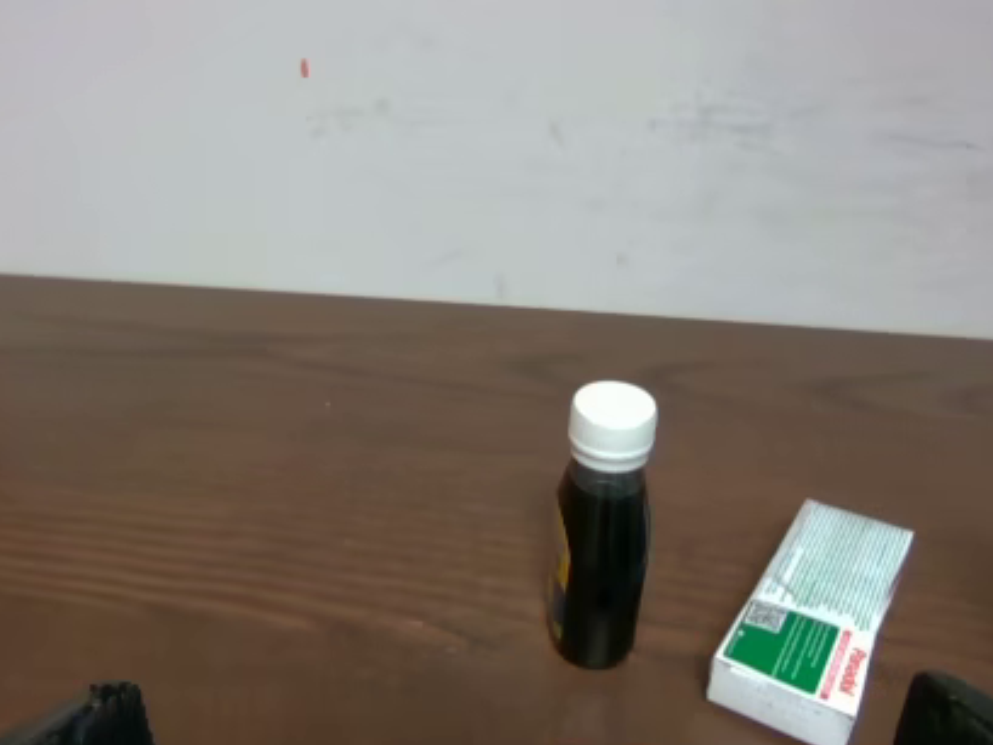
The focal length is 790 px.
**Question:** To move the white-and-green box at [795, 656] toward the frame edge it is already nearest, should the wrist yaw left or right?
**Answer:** left

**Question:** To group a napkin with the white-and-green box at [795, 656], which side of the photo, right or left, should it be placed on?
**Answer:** right

